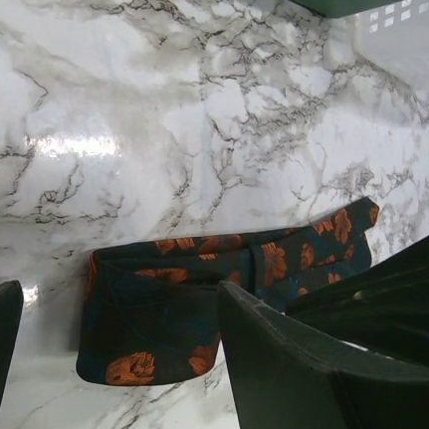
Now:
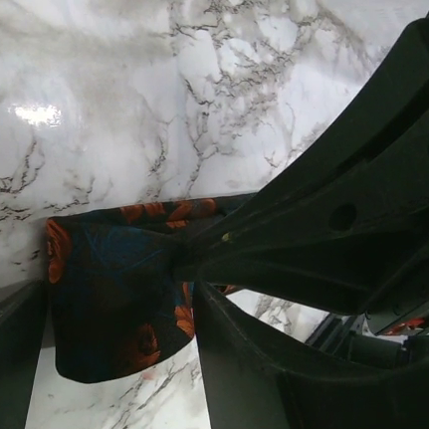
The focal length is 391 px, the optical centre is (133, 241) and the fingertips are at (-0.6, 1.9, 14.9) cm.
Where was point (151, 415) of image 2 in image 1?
[163, 411]
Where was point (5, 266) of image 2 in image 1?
[45, 259]
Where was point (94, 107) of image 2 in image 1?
[127, 140]
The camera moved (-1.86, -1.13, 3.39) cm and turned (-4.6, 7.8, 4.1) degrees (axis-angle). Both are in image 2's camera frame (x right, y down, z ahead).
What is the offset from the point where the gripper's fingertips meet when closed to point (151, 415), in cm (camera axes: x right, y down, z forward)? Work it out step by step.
Match in image 1: (163, 411)
Lens distortion: small
With the camera's turn undone = (163, 411) rotated by (4.6, -7.8, -4.1) degrees = (120, 374)
Shift in y = 374 − 415 = -41 px
Pixels from centre = 374 − 241 = 133 px
Depth = (focal length × move down − pixels from centre × move ahead) ÷ shift = (391 × (-1.13) − 133 × 3.39) ÷ (-41) = (-441.83 − 450.87) ÷ (-41) = -892.7 ÷ (-41) = 21.8 cm
Right of the camera = (x − centre x) × depth ÷ focal length = (151 − 133) × 21.8 ÷ 391 = 1.0 cm
Down from the camera = (y − centre y) × depth ÷ focal length = (415 − 241) × 21.8 ÷ 391 = 9.7 cm
From the fingertips = (right, down, depth) − fingertips = (1.0, 9.7, 21.8) − (-0.6, 1.9, 14.9) = (1.6, 7.8, 6.9) cm
Would the fingertips close on that exact spot? no
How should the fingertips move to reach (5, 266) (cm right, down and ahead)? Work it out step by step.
Match in image 1: (45, 259)
Lens distortion: small
With the camera's turn undone = (45, 259) rotated by (4.6, -7.8, -4.1) degrees = (-12, 236)
Shift in y = 236 − 266 = -30 px
Pixels from centre = 236 − 241 = -5 px
Depth = (focal length × move down − pixels from centre × move ahead) ÷ shift = (391 × (-1.13) − (-5) × 3.39) ÷ (-30) = (-441.83 − (-16.95)) ÷ (-30) = -424.88 ÷ (-30) = 14.2 cm
Right of the camera = (x − centre x) × depth ÷ focal length = (5 − 133) × 14.2 ÷ 391 = -4.6 cm
Down from the camera = (y − centre y) × depth ÷ focal length = (266 − 241) × 14.2 ÷ 391 = 0.9 cm
From the fingertips = (right, down, depth) − fingertips = (-4.6, 0.9, 14.2) − (-0.6, 1.9, 14.9) = (-4.0, -1.0, -0.7) cm
Would the fingertips close on that exact spot? maybe
